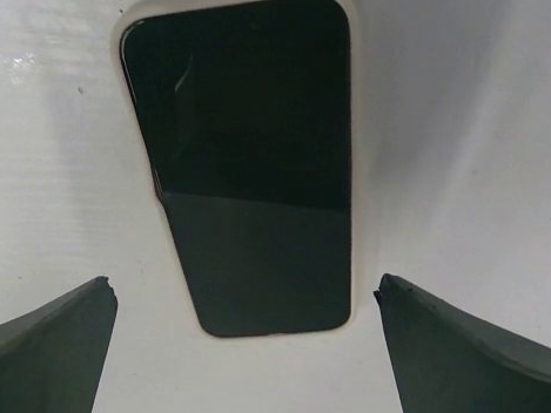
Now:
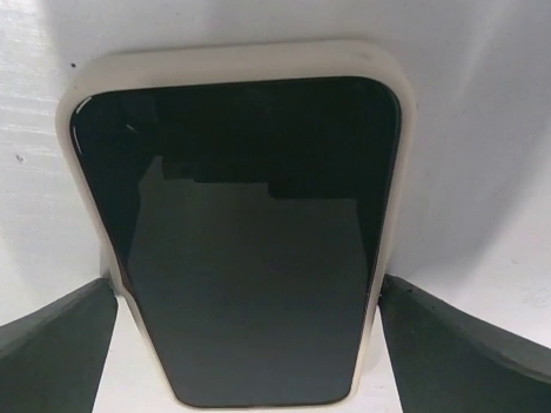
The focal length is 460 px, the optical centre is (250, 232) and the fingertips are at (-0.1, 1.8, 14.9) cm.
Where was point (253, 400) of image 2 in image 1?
[268, 328]
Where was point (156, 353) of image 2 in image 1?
[183, 272]
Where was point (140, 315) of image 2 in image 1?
[169, 226]
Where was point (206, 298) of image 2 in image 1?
[221, 202]
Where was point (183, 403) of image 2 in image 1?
[208, 332]
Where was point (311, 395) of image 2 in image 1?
[318, 321]
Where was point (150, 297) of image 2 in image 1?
[178, 208]
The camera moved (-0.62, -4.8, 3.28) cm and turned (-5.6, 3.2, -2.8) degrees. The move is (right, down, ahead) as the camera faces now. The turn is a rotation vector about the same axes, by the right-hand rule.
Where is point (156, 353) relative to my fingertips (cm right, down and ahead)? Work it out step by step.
Match in image 1: (183, 272)
Lens distortion: small
With the camera's turn undone = (183, 272) rotated by (5.6, -3.2, 2.8) degrees = (156, 223)
Parallax in y = 223 - 353 = -130 px
Pixels from centre = 223 - 232 = -9 px
Depth = (focal length × move down - pixels from centre × move ahead) / parallax = (460 × (-4.8) - (-9) × 3.28) / (-130) = (-2208 - (-29.52)) / (-130) = -2178.48 / (-130) = 16.8 cm
Right of the camera = (x - centre x) × depth / focal length = (156 - 250) × 16.8 / 460 = -3.4 cm
Down from the camera = (y - centre y) × depth / focal length = (353 - 232) × 16.8 / 460 = 4.4 cm
From the fingertips = (right, down, depth) - fingertips = (-3.4, 4.4, 16.8) - (-0.1, 1.8, 14.9) = (-3.3, 2.6, 1.9) cm
Would closing now pinch that exact spot? no
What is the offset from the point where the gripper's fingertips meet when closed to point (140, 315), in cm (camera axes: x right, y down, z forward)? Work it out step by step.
Match in image 1: (169, 226)
Lens distortion: small
With the camera's turn undone = (169, 226) rotated by (5.6, -3.2, 2.8) degrees = (143, 176)
Parallax in y = 176 - 315 = -139 px
Pixels from centre = 176 - 232 = -56 px
Depth = (focal length × move down - pixels from centre × move ahead) / parallax = (460 × (-4.8) - (-56) × 3.28) / (-139) = (-2208 - (-183.68)) / (-139) = -2024.32 / (-139) = 14.6 cm
Right of the camera = (x - centre x) × depth / focal length = (140 - 250) × 14.6 / 460 = -3.5 cm
Down from the camera = (y - centre y) × depth / focal length = (315 - 232) × 14.6 / 460 = 2.6 cm
From the fingertips = (right, down, depth) - fingertips = (-3.5, 2.6, 14.6) - (-0.1, 1.8, 14.9) = (-3.4, 0.8, -0.3) cm
Would closing now pinch that exact spot? maybe
